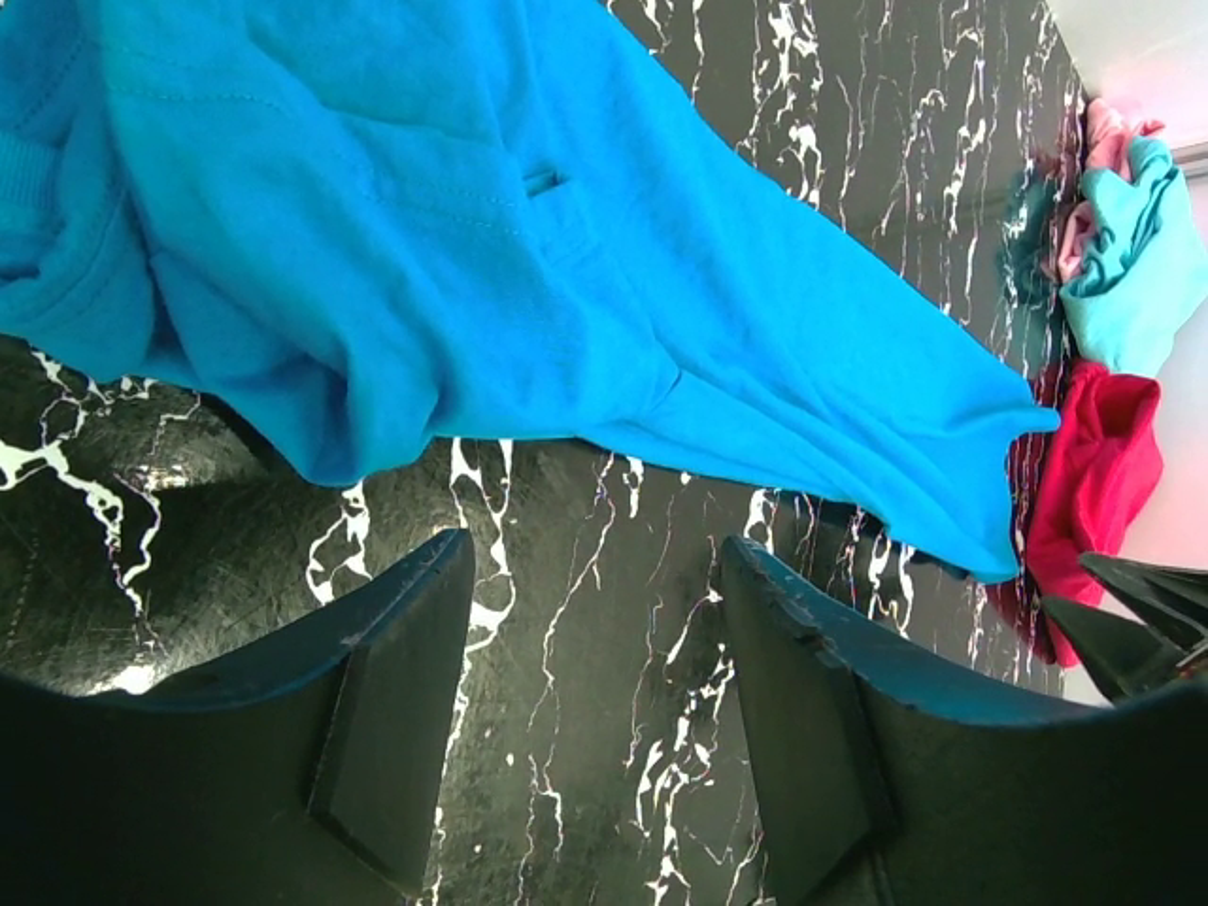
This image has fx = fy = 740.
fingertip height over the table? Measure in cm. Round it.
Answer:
10cm.
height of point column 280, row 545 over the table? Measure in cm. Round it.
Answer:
0cm.
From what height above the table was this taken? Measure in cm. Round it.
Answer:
21cm.
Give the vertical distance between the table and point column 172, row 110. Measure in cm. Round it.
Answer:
4cm.
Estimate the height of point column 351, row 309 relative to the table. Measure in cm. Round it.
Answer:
4cm.
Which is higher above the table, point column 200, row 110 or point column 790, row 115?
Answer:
Point column 200, row 110.
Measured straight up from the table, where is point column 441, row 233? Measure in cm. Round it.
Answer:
4cm.
